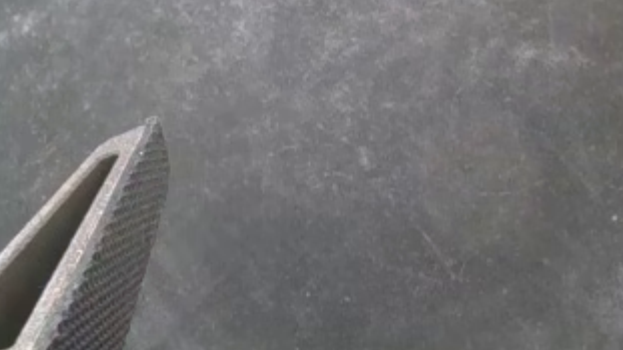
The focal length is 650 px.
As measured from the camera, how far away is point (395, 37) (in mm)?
259

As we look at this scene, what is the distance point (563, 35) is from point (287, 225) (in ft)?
0.418

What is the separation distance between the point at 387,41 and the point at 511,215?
0.086 metres

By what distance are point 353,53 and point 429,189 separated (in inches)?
2.58

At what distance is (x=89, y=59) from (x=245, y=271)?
0.405 ft

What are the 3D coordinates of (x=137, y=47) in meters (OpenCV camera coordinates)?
(-0.075, -0.055, 0.287)

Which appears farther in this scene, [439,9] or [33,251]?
[439,9]

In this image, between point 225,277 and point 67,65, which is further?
point 67,65

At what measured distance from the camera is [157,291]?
0.804 feet

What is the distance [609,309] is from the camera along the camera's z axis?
207 millimetres

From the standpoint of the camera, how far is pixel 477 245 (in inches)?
8.82

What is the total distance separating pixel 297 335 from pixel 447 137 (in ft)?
0.296

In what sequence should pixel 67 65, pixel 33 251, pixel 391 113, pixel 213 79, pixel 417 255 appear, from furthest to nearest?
pixel 67 65, pixel 213 79, pixel 391 113, pixel 417 255, pixel 33 251

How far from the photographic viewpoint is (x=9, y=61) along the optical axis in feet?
0.986

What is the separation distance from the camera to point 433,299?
22.1 centimetres

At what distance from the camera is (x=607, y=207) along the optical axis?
218 mm

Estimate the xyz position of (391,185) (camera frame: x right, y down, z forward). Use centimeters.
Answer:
(3.0, 0.4, 23.9)

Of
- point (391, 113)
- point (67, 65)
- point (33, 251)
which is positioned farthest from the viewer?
point (67, 65)

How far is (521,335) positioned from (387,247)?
0.178 ft

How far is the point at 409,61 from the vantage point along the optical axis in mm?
254

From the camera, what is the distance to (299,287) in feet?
0.762

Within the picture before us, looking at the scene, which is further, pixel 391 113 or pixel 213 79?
pixel 213 79

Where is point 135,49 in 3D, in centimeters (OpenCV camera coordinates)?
(-7.5, -5.4, 28.6)
